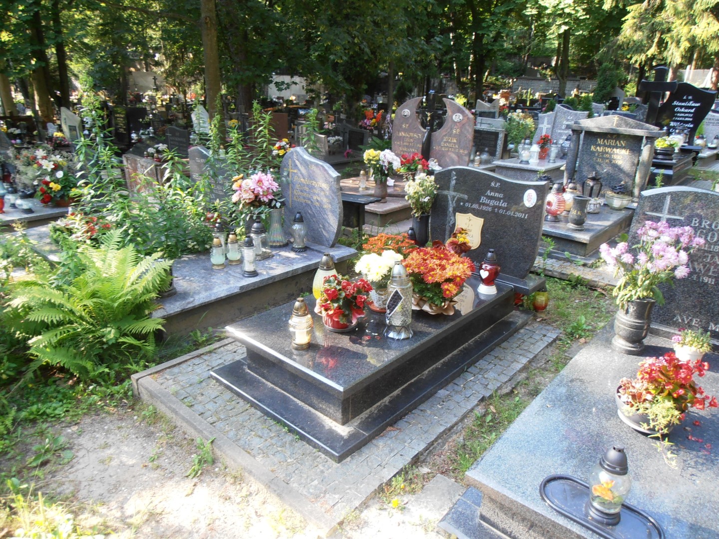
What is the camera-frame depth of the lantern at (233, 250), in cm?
371.7
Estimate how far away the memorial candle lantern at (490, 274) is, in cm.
309.8
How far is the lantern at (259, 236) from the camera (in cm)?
389.3
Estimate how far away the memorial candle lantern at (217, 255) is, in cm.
363.3
